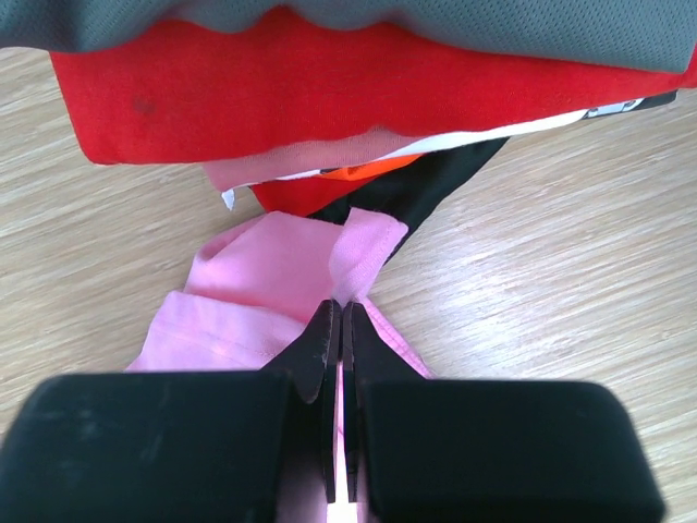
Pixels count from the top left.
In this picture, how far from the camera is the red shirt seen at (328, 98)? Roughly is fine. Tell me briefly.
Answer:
Estimated at 13 cm.
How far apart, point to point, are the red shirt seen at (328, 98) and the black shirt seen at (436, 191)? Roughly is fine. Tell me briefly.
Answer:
Around 11 cm, point to point.
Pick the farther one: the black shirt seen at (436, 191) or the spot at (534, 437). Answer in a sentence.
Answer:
The black shirt seen at (436, 191) is the farther one.
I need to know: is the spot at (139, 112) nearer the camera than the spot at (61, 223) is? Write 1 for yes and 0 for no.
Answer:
1
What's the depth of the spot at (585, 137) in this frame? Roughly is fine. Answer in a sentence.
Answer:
The depth is 24 cm.
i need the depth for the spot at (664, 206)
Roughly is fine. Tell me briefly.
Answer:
25 cm, roughly.
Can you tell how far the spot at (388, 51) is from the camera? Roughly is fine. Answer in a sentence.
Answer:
It's 12 cm away.
